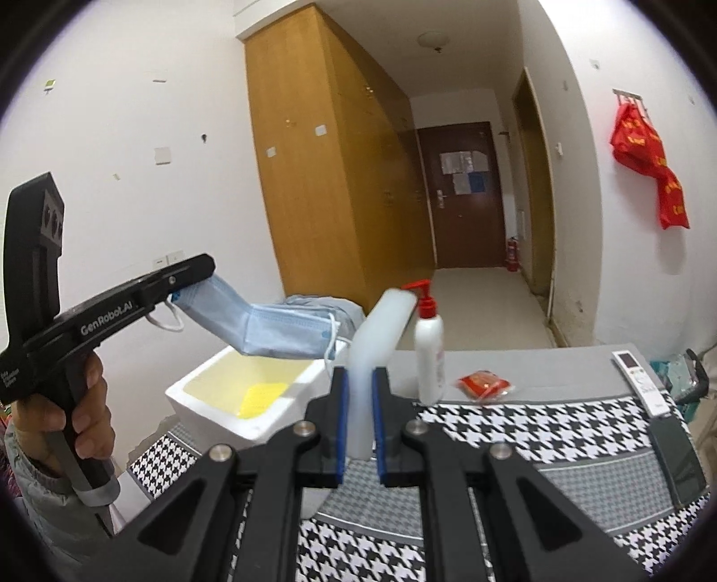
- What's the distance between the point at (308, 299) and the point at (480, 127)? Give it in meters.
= 3.26
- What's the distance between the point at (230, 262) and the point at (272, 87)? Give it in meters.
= 1.14
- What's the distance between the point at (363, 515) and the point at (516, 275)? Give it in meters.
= 3.53
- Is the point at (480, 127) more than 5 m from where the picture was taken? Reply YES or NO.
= NO.
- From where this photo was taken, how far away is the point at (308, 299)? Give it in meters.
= 1.68
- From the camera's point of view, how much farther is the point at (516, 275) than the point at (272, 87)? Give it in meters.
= 1.83
